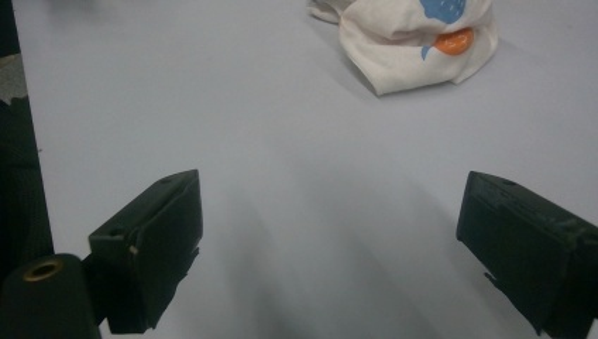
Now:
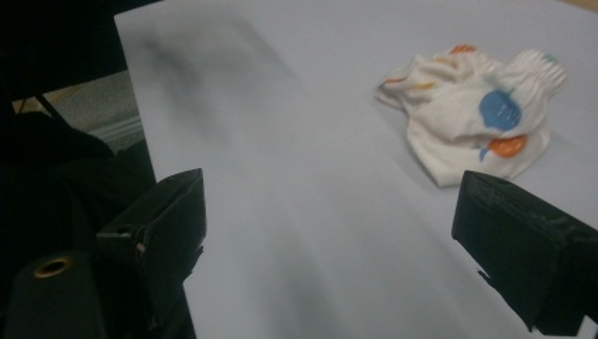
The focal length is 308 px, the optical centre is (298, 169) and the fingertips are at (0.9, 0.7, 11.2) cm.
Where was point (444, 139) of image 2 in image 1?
[381, 37]
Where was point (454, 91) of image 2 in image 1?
out of view
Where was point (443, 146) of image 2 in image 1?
[380, 45]
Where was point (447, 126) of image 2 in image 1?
[384, 20]
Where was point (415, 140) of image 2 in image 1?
[348, 42]
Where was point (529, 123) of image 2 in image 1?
[475, 12]
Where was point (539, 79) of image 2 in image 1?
out of view
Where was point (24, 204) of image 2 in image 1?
out of view
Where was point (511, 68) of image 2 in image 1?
out of view
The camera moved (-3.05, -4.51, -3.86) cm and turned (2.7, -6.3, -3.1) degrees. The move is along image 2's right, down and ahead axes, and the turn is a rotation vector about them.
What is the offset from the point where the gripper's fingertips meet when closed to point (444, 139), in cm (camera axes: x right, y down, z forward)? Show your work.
Match in image 1: (381, 37)
Lens distortion: small
Corrected for the turn = (381, 37) rotated by (-2.7, 6.3, 3.1) degrees = (423, 55)
Disparity in y = 55 − 139 = -84 px
Pixels from centre = 55 − 169 = -114 px
Depth = (focal length × move down − pixels from centre × move ahead) ÷ disparity = (308 × (-4.51) − (-114) × (-3.86)) ÷ (-84) = (-1389.08 − 440.04) ÷ (-84) = -1829.12 ÷ (-84) = 21.8 cm
Right of the camera = (x − centre x) × depth ÷ focal length = (444 − 298) × 21.8 ÷ 308 = 10.3 cm
Down from the camera = (y − centre y) × depth ÷ focal length = (139 − 169) × 21.8 ÷ 308 = -2.1 cm
Offset = (right, down, depth) − fingertips = (10.3, -2.1, 21.8) − (0.9, 0.7, 11.2) = (9.4, -2.8, 10.6) cm
Would closing now pinch that exact spot? no
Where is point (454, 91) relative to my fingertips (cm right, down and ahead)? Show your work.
Match in image 1: out of view, so can't triangulate
Depth by eye ≈ 21.6 cm
Right of the camera ≈ 11.1 cm
Down from the camera ≈ -5.5 cm
Offset = (right, down, depth) − fingertips = (11.1, -5.5, 21.6) − (0.9, 0.7, 11.2) = (10.2, -6.2, 10.4) cm
Would closing now pinch that exact spot? no
